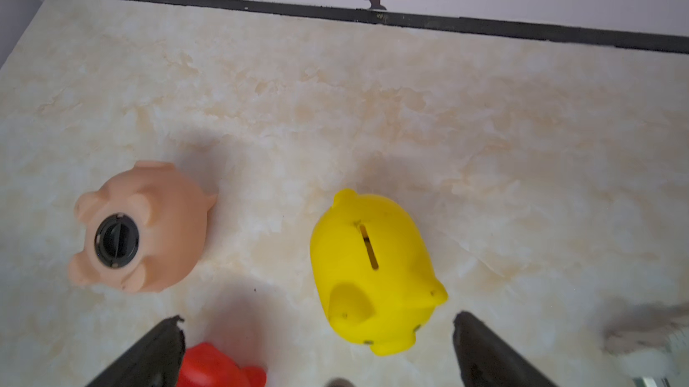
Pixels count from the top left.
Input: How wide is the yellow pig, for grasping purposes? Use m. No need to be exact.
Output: Around 0.09 metres, I'd say.
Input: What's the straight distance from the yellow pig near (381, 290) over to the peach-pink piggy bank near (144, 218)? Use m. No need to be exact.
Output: Roughly 0.20 metres.
